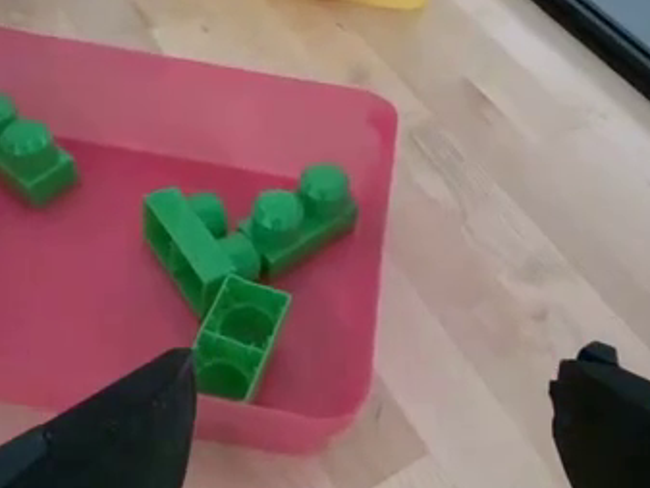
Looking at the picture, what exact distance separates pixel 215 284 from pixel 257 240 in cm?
3.7

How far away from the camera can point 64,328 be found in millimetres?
307

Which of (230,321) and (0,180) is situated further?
(0,180)

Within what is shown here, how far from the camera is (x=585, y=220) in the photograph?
1.266 ft

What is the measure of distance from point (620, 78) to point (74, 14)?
1.334 ft

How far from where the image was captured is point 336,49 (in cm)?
45.9

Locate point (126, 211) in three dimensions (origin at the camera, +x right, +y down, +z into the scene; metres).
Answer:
(-0.114, -0.019, 0.354)

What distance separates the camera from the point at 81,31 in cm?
44.3

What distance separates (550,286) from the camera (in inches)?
13.93

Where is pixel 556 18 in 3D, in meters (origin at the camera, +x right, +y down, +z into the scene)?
(0.185, -0.181, 0.509)

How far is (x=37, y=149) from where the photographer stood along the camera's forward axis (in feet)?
1.07

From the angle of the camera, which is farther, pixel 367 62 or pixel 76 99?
pixel 367 62

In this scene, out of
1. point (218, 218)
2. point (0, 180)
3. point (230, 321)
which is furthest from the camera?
point (0, 180)

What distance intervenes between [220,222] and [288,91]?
0.08 metres

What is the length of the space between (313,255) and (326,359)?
0.207 ft

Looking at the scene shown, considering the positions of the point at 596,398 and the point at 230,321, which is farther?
the point at 230,321

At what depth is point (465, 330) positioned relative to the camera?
331mm

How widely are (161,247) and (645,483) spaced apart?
0.28m

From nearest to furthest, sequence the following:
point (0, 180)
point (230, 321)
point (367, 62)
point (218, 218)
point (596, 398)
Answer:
1. point (596, 398)
2. point (230, 321)
3. point (218, 218)
4. point (0, 180)
5. point (367, 62)

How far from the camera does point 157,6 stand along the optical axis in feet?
1.54

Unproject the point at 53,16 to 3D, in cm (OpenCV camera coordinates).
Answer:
(-19.8, -16.5, 45.0)

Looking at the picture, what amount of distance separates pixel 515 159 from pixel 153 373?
0.36 metres

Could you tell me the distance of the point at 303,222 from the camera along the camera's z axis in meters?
0.33
